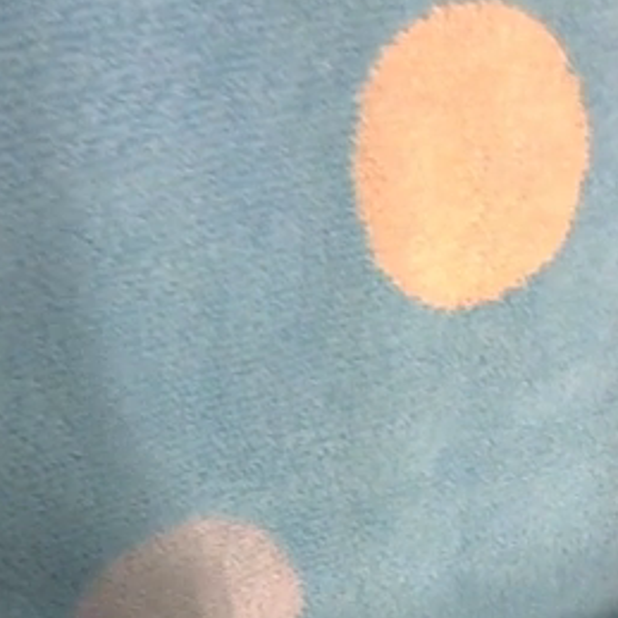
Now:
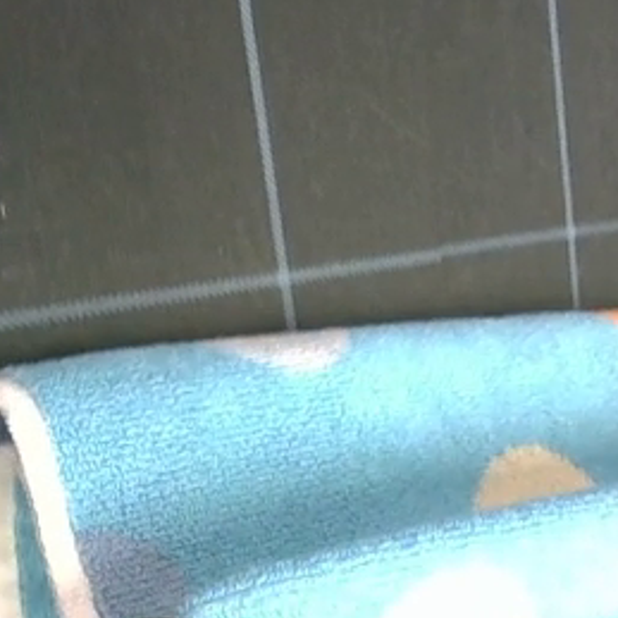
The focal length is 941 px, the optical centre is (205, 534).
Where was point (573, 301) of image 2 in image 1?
out of view
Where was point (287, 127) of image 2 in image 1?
out of view
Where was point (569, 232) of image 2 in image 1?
out of view
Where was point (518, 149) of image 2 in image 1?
out of view
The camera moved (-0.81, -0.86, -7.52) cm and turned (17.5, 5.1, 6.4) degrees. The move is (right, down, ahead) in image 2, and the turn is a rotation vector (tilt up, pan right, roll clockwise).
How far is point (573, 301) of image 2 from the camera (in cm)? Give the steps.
In image 1: out of view, so can't triangulate
Estimated depth: about 28.7 cm
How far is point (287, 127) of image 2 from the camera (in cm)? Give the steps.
In image 1: out of view, so can't triangulate
Estimated depth: about 22.7 cm
